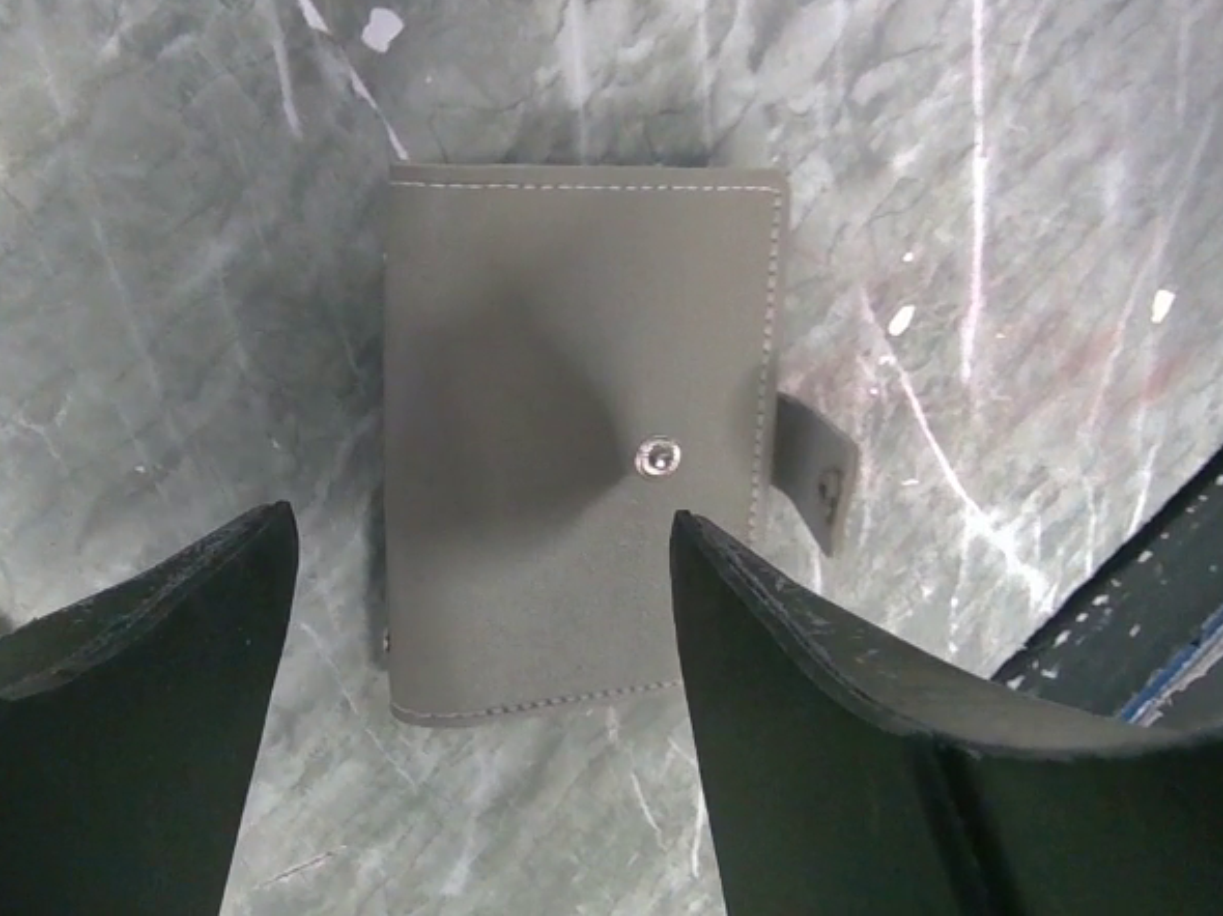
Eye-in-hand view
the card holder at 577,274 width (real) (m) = 0.075
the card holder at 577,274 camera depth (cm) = 15.5
